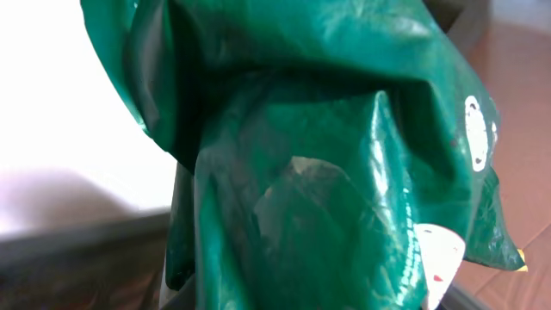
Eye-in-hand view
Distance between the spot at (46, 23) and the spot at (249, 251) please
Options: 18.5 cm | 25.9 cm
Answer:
25.9 cm
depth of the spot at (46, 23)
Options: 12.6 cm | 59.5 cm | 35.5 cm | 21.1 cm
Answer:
21.1 cm
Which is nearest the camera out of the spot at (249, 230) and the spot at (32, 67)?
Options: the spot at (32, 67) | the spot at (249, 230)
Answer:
the spot at (249, 230)
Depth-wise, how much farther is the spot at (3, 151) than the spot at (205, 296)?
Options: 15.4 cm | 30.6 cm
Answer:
15.4 cm
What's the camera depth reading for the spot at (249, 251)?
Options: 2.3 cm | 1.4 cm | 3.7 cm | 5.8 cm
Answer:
5.8 cm
